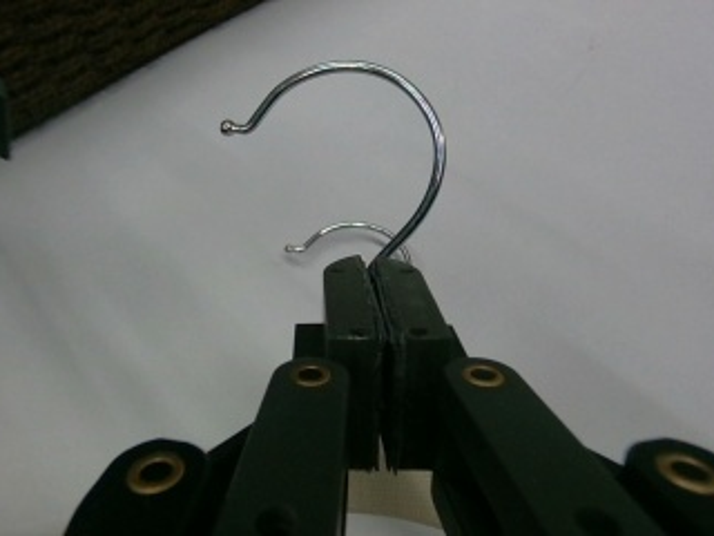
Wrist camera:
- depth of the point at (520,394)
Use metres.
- 0.068 meters
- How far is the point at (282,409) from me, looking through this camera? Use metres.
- 0.062 meters
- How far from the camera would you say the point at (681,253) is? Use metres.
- 0.199 meters
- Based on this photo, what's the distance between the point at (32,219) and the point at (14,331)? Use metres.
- 0.064 meters
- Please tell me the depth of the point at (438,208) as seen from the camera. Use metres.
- 0.219 meters
